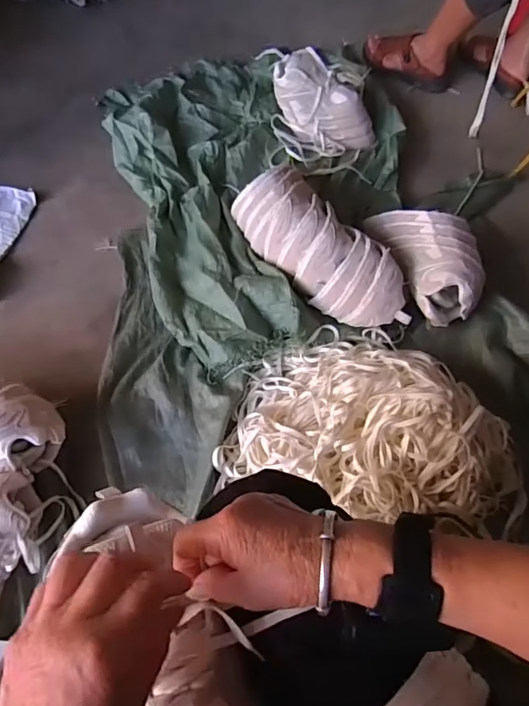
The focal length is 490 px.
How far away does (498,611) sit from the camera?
10.92 inches

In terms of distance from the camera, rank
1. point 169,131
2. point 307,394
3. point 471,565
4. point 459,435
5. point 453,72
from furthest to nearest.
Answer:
point 453,72 > point 169,131 > point 307,394 > point 459,435 > point 471,565

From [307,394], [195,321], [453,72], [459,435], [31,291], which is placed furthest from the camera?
[453,72]

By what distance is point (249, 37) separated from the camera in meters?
1.567

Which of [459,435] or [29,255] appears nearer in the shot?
[459,435]

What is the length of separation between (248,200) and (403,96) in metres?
0.713

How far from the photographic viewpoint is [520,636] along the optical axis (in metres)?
0.276

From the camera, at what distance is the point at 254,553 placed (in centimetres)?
30.7

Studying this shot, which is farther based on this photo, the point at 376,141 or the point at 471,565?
the point at 376,141

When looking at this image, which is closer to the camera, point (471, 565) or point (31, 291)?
point (471, 565)

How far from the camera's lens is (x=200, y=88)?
138.8cm

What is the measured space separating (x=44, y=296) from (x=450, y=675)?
39.62 inches

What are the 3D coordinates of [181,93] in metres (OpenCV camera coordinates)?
(-0.228, -0.712, 1.336)

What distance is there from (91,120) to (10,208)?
13.65 inches

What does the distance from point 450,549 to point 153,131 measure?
1.213 m

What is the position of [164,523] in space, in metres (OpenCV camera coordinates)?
(-0.079, 0.135, 0.385)

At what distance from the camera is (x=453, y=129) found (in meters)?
1.347

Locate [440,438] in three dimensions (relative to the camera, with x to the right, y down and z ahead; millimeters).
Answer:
(271, 131, 747)

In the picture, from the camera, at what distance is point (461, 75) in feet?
5.009

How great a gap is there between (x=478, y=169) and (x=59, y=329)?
3.494ft

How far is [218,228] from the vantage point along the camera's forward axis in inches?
41.53

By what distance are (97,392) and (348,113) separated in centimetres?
92.6

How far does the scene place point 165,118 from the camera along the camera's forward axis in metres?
1.276
